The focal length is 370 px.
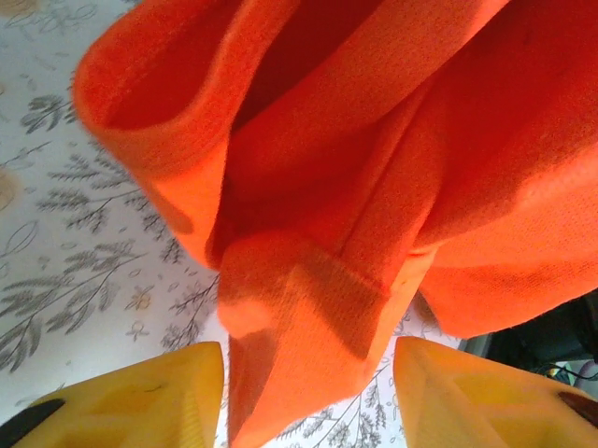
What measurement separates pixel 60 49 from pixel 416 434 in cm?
29.0

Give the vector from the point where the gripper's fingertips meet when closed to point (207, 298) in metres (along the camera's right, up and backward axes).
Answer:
(-0.061, -0.012, -0.134)

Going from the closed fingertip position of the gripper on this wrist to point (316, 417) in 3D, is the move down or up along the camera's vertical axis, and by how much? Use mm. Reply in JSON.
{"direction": "down", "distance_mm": 92}

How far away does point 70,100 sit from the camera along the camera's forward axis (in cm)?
22.7

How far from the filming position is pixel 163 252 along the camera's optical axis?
0.223 metres

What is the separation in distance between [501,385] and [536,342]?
37.7 centimetres

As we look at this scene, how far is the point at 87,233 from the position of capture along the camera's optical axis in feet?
0.667

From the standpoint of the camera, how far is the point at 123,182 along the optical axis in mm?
225

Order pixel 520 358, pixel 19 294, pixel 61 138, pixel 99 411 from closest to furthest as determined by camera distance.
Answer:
1. pixel 99 411
2. pixel 19 294
3. pixel 61 138
4. pixel 520 358

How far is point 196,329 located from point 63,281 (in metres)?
0.075

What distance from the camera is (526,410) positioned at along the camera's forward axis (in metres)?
0.059

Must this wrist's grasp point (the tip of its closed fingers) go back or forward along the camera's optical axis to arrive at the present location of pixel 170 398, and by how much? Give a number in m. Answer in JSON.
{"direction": "back", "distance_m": 0.029}

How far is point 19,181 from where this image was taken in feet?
0.638

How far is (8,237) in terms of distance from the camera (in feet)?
0.599

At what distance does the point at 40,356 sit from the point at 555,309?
42.4cm

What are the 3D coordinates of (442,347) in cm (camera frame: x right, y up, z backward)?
(3.3, -2.9, -8.6)

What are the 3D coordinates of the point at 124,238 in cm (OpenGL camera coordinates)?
(-10.5, -0.8, -21.3)

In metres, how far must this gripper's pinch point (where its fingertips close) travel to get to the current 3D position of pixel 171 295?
0.146

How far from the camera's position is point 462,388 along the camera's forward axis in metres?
0.070

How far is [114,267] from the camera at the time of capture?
0.204 meters

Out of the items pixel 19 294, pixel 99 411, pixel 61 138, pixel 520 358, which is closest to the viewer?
pixel 99 411

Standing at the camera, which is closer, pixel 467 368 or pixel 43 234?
pixel 467 368

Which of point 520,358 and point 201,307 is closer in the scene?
point 201,307

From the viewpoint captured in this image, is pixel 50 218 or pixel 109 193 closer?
pixel 50 218

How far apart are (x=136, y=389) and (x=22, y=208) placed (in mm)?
170

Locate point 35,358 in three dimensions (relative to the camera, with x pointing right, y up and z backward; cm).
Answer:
(-12.6, -6.4, -17.0)

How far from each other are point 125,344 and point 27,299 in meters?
0.052
